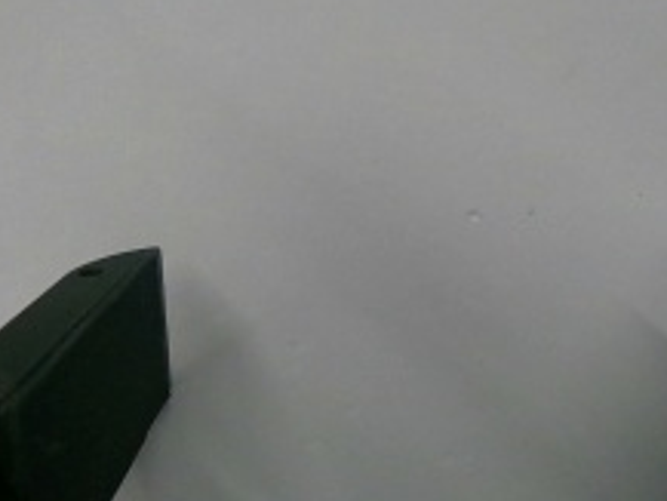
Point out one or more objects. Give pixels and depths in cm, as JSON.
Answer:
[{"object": "white table cover", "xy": [367, 63], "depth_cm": 13.1}]

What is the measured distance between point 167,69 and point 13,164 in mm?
34

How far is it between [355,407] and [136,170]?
0.058 metres

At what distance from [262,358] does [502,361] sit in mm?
38

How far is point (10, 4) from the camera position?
0.467ft

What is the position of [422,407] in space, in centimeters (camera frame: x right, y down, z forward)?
(1.4, 2.4, 10.4)

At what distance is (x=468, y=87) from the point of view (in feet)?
0.418

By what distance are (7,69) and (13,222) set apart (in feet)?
0.115

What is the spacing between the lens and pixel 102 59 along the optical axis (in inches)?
5.30

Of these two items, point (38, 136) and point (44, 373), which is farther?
point (38, 136)

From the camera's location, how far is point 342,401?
105mm

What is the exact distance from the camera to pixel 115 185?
122 millimetres

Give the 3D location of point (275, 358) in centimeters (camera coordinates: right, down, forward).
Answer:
(-0.9, 1.7, 10.8)

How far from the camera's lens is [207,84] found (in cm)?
13.1

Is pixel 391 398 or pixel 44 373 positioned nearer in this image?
pixel 44 373

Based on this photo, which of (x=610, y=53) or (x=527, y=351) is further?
(x=610, y=53)

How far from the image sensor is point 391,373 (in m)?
0.106

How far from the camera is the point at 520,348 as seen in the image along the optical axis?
10.6cm
